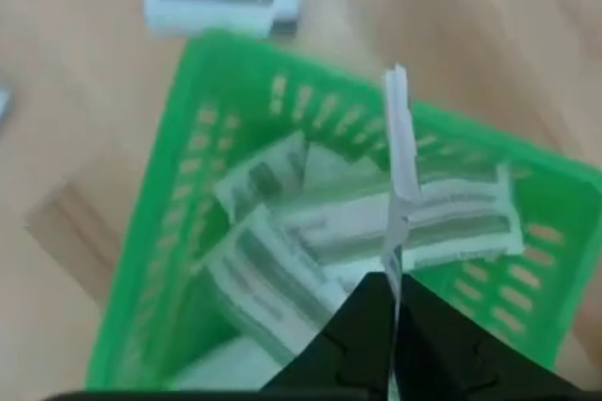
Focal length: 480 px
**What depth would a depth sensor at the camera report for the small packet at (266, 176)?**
5.8 inches

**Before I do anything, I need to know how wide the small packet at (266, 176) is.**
0.5 inches

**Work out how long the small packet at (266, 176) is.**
1.1 inches

